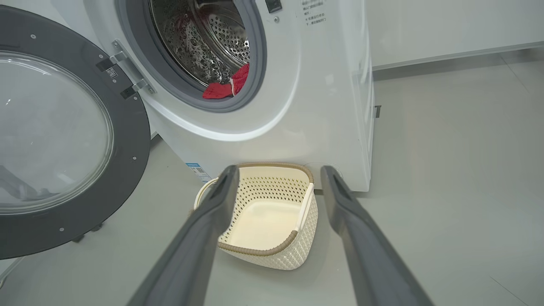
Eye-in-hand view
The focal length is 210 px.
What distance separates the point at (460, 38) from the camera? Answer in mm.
703 mm
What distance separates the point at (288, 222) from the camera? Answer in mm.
574 mm
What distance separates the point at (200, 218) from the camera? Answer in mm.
76 mm
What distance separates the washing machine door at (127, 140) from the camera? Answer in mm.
494 mm
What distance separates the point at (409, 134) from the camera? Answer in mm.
653 mm
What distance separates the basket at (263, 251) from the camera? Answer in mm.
397 mm
